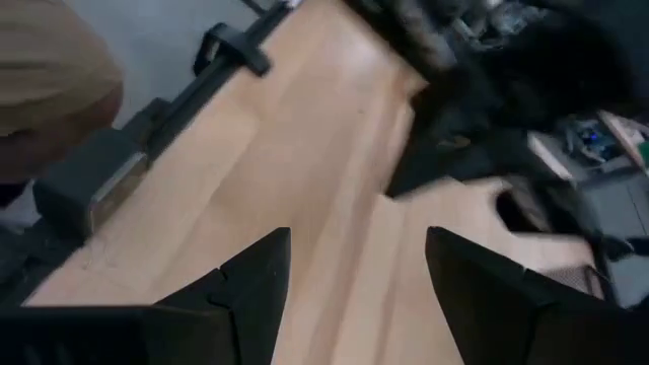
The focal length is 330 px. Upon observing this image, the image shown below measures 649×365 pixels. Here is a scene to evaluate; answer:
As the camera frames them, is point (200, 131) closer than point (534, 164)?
No

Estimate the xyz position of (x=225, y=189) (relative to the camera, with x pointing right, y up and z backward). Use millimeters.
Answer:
(-69, -4, -228)

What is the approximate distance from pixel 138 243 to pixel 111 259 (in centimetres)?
1.5

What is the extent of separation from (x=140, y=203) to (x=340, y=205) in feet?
0.498

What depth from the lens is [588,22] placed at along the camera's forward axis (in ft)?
0.490

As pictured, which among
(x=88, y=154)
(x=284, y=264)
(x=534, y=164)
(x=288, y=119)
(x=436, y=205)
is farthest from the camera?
(x=436, y=205)

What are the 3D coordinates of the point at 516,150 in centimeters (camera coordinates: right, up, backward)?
(10.3, 1.8, -17.7)

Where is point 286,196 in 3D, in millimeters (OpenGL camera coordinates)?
(-30, -10, -255)

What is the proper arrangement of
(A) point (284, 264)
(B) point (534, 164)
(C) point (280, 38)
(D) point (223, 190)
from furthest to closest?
(C) point (280, 38)
(D) point (223, 190)
(B) point (534, 164)
(A) point (284, 264)

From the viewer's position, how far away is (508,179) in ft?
0.638

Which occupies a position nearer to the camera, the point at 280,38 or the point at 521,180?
the point at 521,180

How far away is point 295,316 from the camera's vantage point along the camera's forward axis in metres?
0.223

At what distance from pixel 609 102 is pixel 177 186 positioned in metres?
0.238

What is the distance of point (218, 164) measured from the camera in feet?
0.759

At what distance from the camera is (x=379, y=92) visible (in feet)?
1.258

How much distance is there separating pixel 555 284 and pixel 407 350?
23.5 centimetres

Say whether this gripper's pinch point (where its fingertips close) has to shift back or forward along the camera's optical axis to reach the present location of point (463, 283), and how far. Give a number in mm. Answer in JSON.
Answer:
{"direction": "back", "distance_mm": 28}

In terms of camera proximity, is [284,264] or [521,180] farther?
[521,180]

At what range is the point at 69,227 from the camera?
16.3 centimetres

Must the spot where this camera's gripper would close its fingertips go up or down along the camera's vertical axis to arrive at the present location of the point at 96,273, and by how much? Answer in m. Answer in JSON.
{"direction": "down", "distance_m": 0.028}

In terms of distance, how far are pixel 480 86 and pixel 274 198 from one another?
155mm

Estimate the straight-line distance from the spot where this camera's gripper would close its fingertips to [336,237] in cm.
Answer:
16.1

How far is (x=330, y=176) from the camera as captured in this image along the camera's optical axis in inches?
11.38

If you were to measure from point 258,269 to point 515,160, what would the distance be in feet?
0.529

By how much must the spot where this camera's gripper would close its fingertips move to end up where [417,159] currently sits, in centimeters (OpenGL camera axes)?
(3.5, 3.0, -5.6)

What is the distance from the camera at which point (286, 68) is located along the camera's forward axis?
0.307m

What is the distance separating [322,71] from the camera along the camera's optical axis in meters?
0.337
